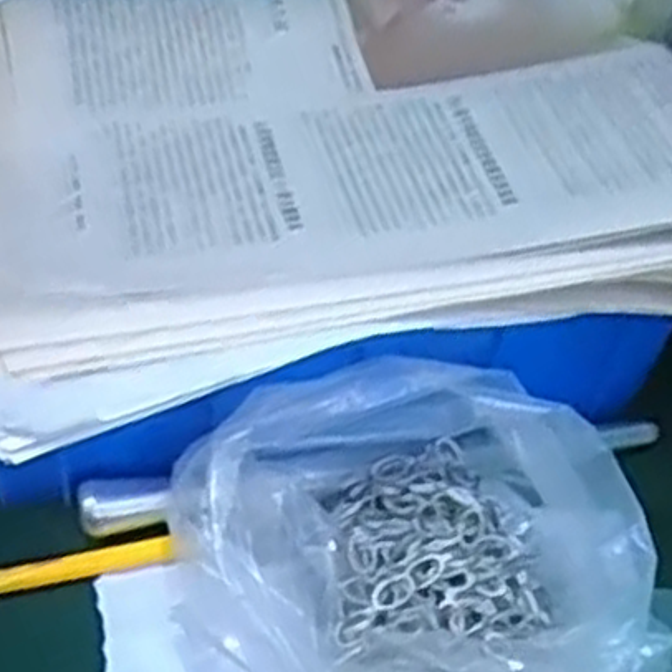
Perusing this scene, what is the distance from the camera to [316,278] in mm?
374

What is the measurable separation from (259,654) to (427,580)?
63mm

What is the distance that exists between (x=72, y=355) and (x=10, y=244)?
0.184 feet

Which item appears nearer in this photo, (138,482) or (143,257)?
(143,257)

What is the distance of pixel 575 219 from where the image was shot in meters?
0.388

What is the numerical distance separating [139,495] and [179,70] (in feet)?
0.532

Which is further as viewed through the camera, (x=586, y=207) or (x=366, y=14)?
(x=366, y=14)

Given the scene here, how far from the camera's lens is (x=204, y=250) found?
1.234 feet

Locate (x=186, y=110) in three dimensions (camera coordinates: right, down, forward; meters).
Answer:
(-0.055, -0.083, 0.436)

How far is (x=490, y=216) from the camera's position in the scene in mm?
393

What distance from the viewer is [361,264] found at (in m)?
0.377

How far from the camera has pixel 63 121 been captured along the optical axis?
0.428m

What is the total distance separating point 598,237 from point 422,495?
10.9 centimetres

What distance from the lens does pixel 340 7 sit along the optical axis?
0.490 meters

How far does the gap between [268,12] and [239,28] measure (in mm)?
16

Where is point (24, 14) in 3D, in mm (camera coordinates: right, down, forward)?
(-121, -124, 461)

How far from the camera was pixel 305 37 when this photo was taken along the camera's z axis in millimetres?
474

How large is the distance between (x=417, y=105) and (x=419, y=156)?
0.105ft

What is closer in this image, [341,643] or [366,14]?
[341,643]

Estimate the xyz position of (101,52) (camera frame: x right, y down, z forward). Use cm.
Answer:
(-8.9, -10.7, 45.1)

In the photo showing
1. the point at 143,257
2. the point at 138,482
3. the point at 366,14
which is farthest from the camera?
the point at 366,14

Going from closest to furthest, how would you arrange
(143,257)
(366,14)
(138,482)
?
(143,257), (138,482), (366,14)

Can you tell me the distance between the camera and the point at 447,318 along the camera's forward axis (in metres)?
0.378
